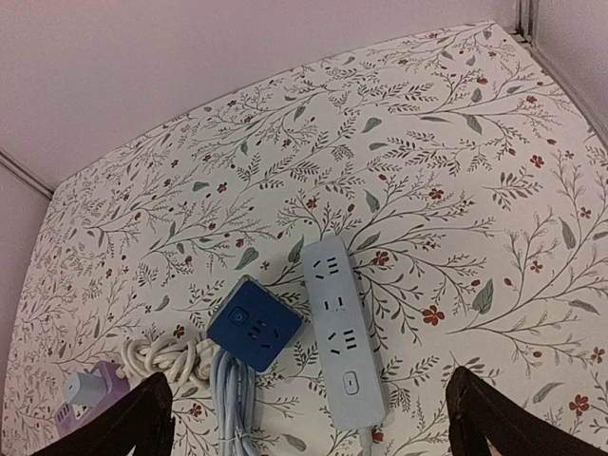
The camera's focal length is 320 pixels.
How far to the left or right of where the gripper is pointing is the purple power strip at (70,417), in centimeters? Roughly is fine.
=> The side offset from the fingertips to the purple power strip at (70,417) works out to 32 cm to the left.
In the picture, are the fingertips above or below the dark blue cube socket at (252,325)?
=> The fingertips appear below the dark blue cube socket at (252,325) in the picture.
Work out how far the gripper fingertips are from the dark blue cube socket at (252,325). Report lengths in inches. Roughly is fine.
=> The straight-line distance between the gripper tips and the dark blue cube socket at (252,325) is 6 in.
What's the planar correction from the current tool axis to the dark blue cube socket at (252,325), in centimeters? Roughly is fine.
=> The sideways and vertical offset from the gripper's axis to the dark blue cube socket at (252,325) is 4 cm to the left and 9 cm down.
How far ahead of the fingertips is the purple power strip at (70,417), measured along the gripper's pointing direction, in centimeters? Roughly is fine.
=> In the pointing direction, the distance still to close between the jaws and the purple power strip at (70,417) is 11 cm.
